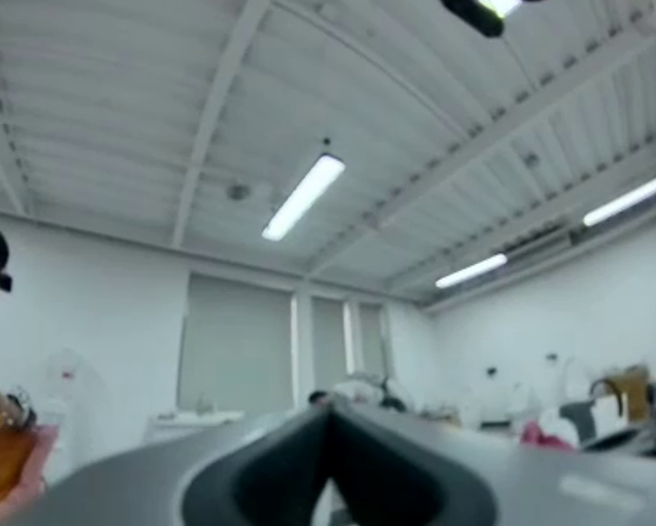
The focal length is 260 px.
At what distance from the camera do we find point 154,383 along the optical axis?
2.300 m

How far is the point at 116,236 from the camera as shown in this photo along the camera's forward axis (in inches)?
97.26

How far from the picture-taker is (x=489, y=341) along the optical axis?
4304mm

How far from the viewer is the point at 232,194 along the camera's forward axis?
194.0 cm

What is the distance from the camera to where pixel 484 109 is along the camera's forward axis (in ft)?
5.542

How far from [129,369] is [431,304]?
16.630 feet

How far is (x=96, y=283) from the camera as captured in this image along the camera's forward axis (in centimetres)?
229.8

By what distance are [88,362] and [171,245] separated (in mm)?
1562

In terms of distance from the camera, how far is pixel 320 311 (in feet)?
13.293

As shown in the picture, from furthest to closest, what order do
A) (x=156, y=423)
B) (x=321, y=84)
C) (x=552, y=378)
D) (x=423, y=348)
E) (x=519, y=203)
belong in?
(x=423, y=348)
(x=552, y=378)
(x=519, y=203)
(x=156, y=423)
(x=321, y=84)

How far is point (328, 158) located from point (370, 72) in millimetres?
626

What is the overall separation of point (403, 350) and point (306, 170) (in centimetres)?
369.4

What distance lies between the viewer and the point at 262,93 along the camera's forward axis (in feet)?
5.148

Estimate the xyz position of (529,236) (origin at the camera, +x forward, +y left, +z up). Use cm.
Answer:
(341.5, -305.5, 42.7)

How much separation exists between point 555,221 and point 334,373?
393.0cm

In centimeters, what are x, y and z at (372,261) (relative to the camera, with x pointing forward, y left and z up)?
(397.3, -68.1, 2.9)

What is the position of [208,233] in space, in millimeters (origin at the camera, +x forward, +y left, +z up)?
(3027, 1455, 371)

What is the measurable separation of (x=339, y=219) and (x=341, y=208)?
0.588 feet

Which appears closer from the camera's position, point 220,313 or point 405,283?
point 220,313

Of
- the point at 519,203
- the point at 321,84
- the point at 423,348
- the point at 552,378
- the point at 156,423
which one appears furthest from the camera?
the point at 423,348

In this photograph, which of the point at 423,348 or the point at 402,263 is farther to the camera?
the point at 423,348

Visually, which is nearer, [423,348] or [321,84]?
[321,84]

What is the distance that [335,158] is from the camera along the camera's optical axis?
5.718 ft
